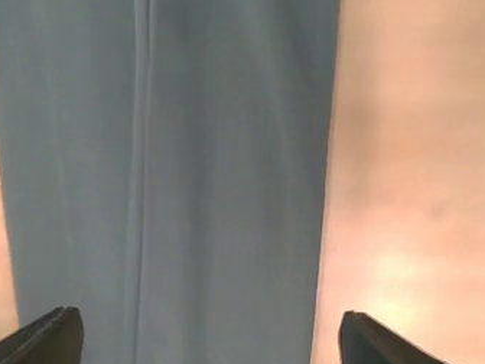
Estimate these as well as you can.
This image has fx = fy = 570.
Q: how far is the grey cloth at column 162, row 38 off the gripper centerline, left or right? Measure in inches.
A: Left by 1.0 in
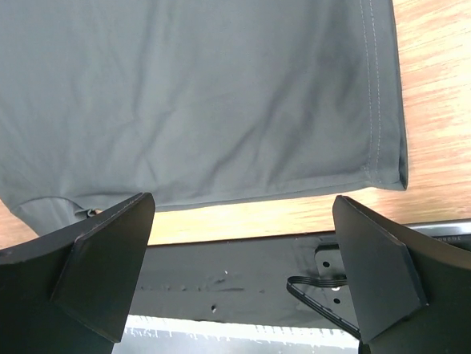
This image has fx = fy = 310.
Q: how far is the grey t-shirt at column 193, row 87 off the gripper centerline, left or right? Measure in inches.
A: Left by 1.9 in
